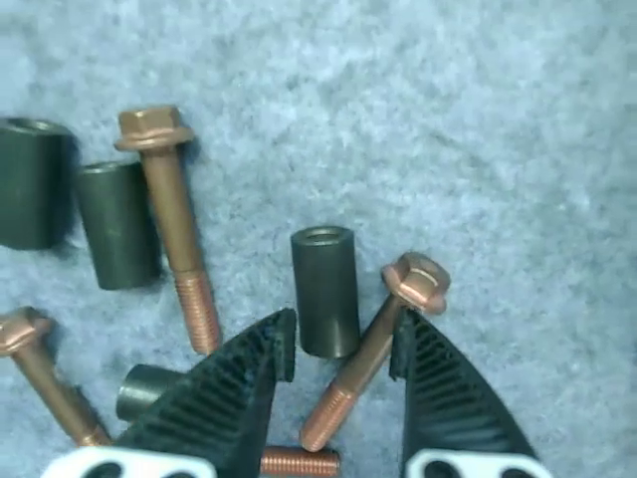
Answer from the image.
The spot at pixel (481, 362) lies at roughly 0.140 metres from the camera.
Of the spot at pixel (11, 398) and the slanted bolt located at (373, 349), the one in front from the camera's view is the slanted bolt located at (373, 349).
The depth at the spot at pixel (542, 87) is 0.116 metres.
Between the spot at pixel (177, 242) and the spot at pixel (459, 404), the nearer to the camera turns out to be the spot at pixel (459, 404).
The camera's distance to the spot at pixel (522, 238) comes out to 0.128 metres.
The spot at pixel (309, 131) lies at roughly 0.125 metres from the camera.
